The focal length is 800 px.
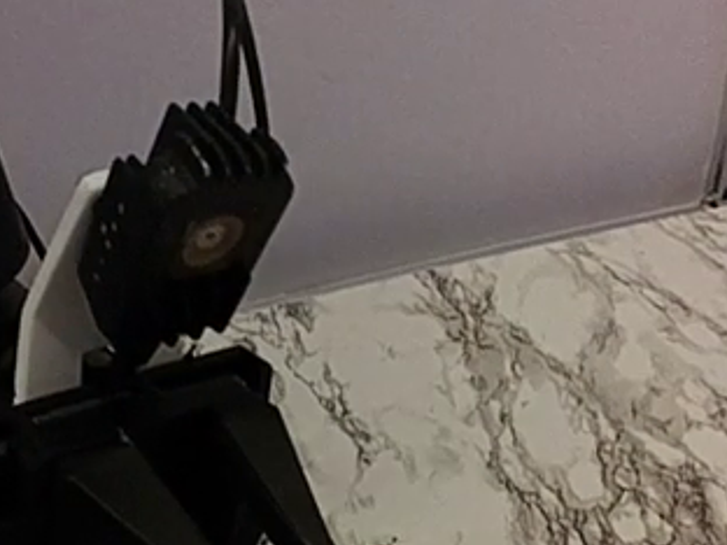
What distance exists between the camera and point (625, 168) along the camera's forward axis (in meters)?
0.790

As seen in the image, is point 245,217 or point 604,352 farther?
point 604,352

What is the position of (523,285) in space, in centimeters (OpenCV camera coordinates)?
(13.2, 0.9, 66.0)

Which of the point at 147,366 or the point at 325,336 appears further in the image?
the point at 325,336

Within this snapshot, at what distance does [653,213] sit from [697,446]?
13.88 inches

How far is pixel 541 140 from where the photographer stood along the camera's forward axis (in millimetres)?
733

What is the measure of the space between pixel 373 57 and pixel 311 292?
0.214 metres

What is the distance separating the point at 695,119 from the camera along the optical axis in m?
0.789

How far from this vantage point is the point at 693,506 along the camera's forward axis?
469 millimetres

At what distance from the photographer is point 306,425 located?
540 mm

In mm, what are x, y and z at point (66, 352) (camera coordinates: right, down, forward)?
(-75, 19, 194)

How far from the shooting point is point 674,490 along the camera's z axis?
0.482 metres

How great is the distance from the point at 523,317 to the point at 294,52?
27.1 cm

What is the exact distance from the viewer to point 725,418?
0.530m

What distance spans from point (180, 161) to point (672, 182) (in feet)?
2.514

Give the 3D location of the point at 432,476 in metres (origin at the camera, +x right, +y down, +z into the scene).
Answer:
(0.045, 0.129, 0.499)

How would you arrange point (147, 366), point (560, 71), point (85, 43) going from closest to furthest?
point (147, 366)
point (85, 43)
point (560, 71)

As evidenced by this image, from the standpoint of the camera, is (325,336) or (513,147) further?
(513,147)

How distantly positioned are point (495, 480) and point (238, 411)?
324 mm

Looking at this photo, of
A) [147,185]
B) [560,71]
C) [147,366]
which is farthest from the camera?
[560,71]

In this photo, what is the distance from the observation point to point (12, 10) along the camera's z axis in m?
0.509

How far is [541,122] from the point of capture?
0.722m
